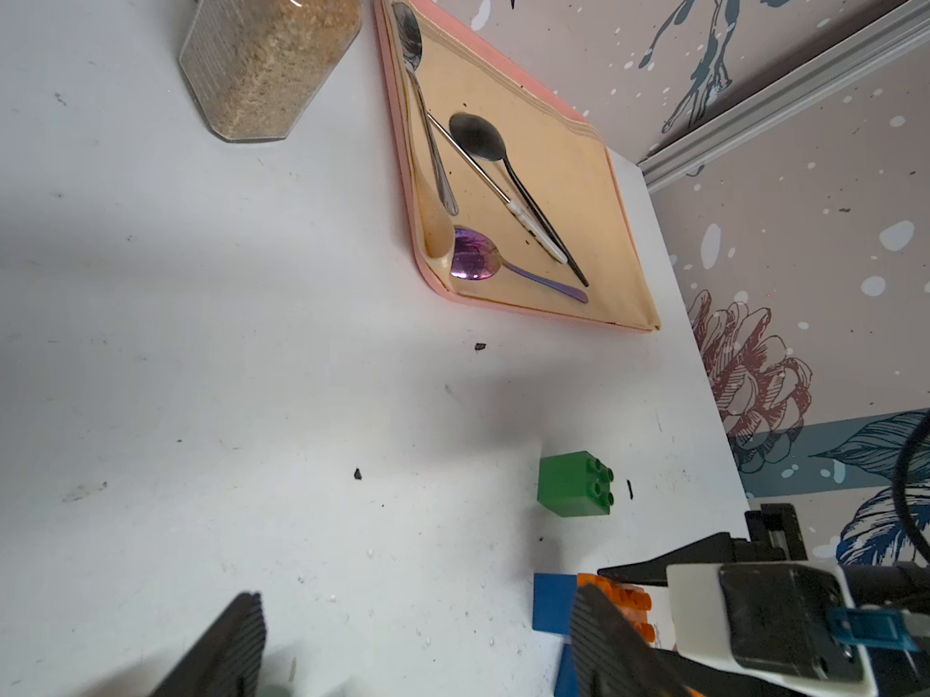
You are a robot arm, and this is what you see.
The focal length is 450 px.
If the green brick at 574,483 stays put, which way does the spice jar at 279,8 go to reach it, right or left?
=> Right
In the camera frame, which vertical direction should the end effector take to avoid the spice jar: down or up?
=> Down
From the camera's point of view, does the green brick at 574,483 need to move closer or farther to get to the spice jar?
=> Closer
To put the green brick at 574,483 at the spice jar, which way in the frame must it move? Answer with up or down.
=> Up
